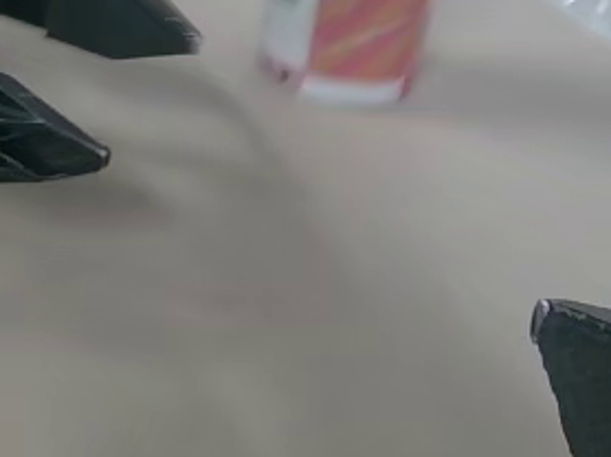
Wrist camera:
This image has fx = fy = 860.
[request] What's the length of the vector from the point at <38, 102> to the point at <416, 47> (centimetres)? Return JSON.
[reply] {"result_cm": 17.1}
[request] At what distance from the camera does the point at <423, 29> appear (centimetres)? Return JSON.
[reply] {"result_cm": 33.9}
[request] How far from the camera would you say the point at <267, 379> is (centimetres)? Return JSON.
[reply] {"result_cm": 20.5}
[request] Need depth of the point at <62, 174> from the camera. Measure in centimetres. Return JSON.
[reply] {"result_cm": 21.7}
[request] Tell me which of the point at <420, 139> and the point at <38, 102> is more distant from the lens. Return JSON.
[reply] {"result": "point at <420, 139>"}
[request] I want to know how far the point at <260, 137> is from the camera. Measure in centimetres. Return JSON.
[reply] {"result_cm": 30.4}
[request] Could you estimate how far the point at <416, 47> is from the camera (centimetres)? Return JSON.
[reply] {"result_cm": 34.0}
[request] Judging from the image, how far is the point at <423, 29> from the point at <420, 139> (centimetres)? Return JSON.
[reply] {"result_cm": 4.8}
